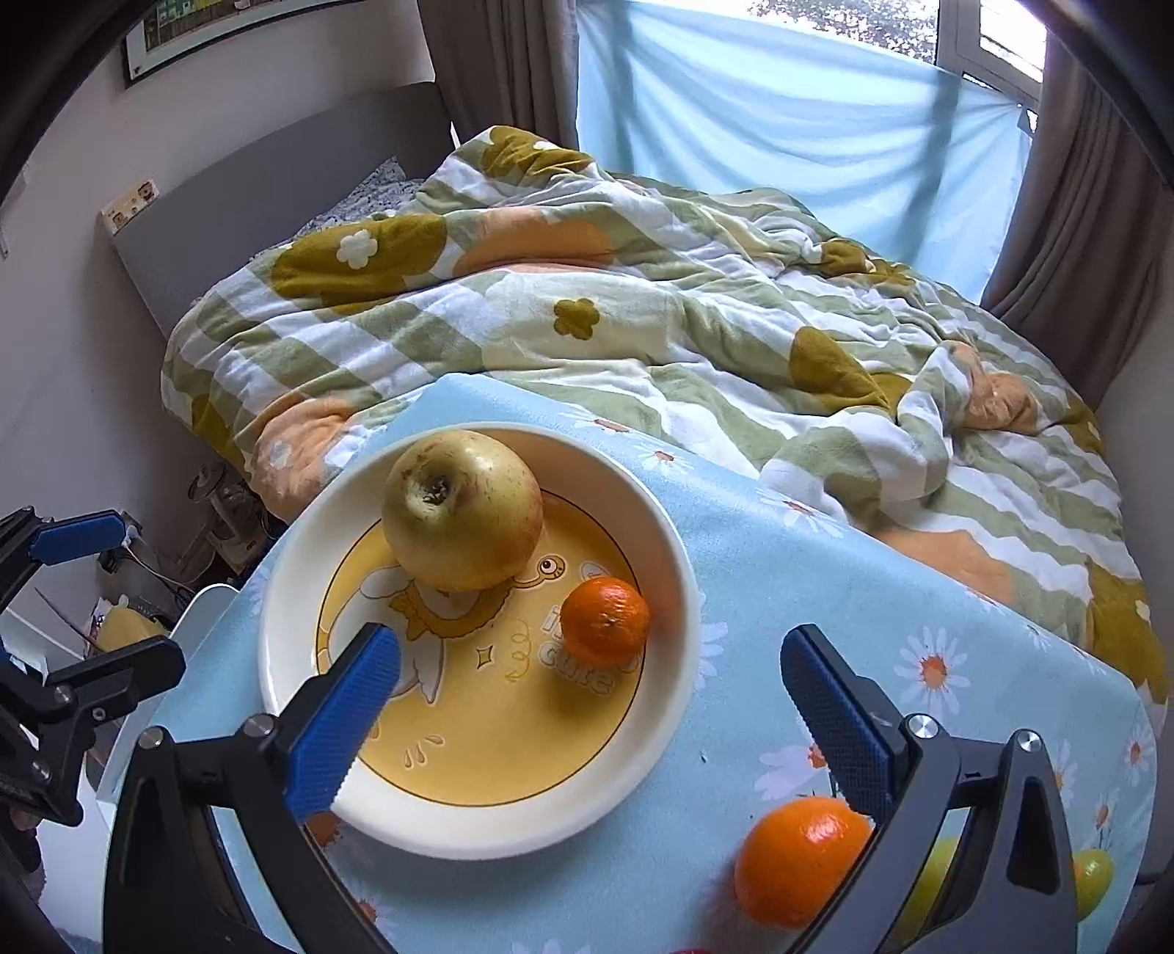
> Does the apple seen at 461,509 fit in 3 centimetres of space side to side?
no
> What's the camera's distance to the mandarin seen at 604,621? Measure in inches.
6.6
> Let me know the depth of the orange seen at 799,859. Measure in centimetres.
10.5
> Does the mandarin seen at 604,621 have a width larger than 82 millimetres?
no
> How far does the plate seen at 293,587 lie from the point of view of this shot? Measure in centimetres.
18.7
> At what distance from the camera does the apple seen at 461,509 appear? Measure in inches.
6.5
